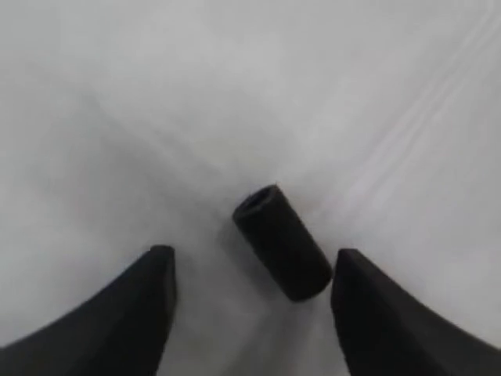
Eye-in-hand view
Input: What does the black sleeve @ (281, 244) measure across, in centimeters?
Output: 1.6
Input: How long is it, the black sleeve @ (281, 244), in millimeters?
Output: 35
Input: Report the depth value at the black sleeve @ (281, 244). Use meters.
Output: 0.109
